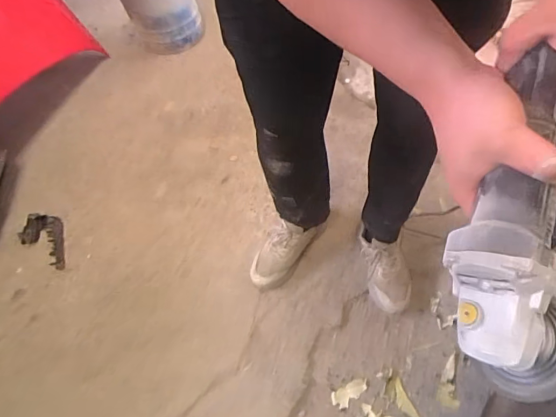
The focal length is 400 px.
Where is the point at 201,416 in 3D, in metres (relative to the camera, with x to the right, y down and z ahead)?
(-0.170, 0.481, 0.934)

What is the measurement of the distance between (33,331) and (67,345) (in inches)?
3.71

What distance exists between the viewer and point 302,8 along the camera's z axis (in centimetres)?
36.8

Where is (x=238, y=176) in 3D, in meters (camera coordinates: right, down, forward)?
(-0.119, -0.102, 1.354)

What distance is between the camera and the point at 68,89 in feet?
5.531

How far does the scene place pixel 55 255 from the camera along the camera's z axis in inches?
49.42

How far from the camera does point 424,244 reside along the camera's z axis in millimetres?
1123

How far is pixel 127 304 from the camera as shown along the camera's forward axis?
3.677 feet

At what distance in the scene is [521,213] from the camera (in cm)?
25.2

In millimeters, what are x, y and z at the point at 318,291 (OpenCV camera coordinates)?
(115, 225, 1058)

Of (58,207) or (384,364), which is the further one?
(58,207)

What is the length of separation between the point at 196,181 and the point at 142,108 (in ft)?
1.422

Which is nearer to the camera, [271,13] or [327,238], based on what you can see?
[271,13]

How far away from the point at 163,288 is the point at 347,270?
0.503 m

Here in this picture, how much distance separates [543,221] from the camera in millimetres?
250

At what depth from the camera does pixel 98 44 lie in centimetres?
183.1

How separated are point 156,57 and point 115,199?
70.2 centimetres

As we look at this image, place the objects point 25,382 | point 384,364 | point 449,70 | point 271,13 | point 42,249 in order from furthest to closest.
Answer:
1. point 42,249
2. point 25,382
3. point 384,364
4. point 271,13
5. point 449,70

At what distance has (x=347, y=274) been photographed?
1.069 meters

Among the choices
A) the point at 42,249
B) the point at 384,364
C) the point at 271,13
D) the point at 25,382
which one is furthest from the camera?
the point at 42,249

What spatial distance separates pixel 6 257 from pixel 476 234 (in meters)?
1.328

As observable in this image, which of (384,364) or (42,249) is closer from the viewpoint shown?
(384,364)

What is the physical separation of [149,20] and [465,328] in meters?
1.710
